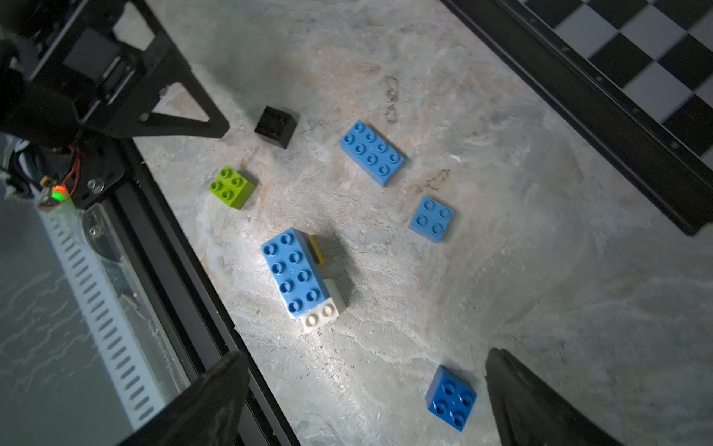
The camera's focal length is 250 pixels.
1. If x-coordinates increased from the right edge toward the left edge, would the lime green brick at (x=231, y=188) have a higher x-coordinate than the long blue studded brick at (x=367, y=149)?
yes
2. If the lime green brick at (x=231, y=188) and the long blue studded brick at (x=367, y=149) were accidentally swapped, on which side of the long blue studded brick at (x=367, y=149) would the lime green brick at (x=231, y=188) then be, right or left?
right
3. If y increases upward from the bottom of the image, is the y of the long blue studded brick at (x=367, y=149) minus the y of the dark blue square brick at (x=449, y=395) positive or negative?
positive
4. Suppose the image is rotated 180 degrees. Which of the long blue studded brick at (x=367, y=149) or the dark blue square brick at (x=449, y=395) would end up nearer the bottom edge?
the long blue studded brick
